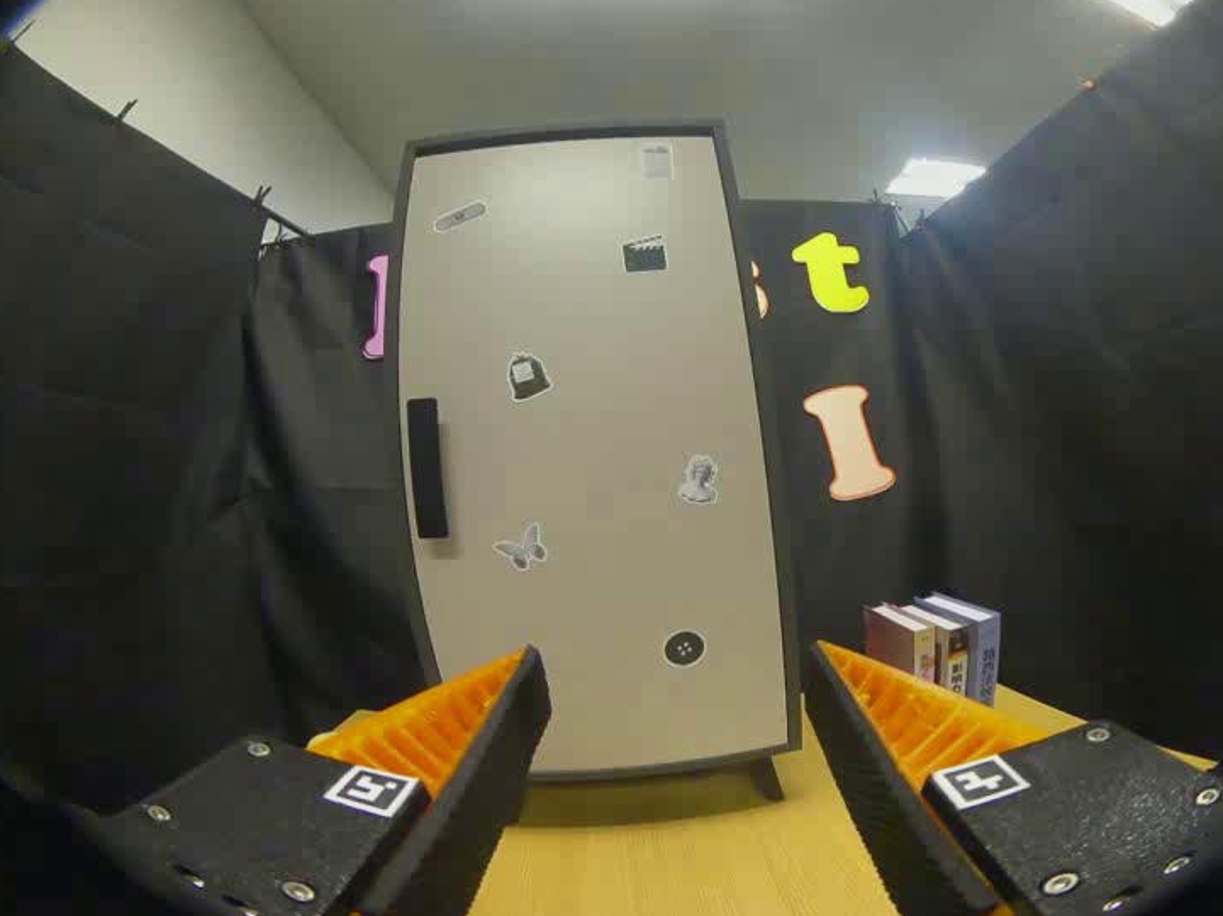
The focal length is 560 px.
Tell me the distance from the viewpoint to the dark vertical handle at column 426, row 469. [centimeters]
Answer: 46 cm
Is the tall cabinet at column 584, row 465's width bigger than 15 cm?
Answer: yes
